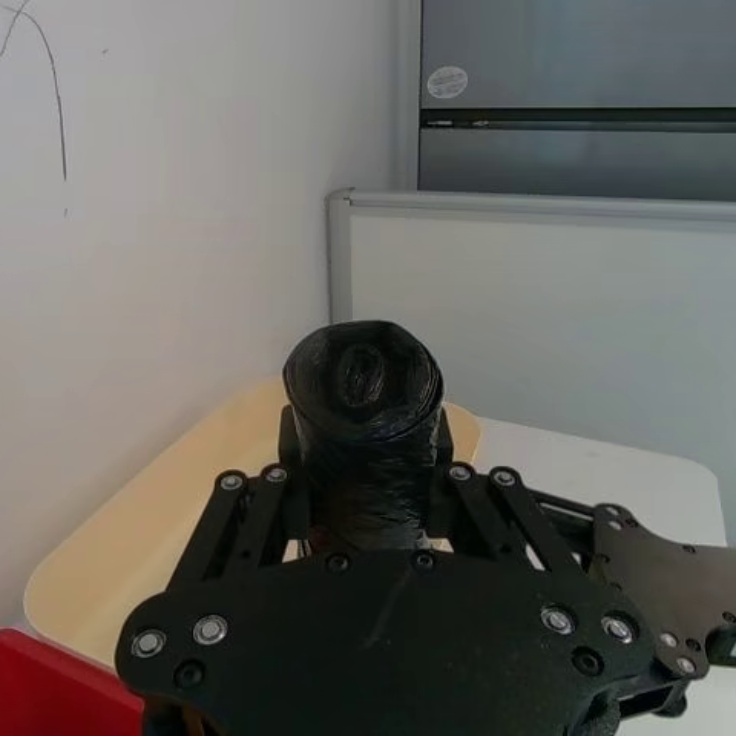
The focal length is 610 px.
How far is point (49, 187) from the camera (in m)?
0.432
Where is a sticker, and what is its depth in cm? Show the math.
Location: (450, 80)
Edge pixels: (428, 82), (466, 82)
Size in the image = 466 − 428 = 38 px
Real size ≈ 5.9 cm
Distance from the camera = focal length × real size / size in the image = 610 × 5.9 / 38 = 94.7 cm
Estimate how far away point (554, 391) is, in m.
0.803
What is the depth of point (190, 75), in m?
0.543
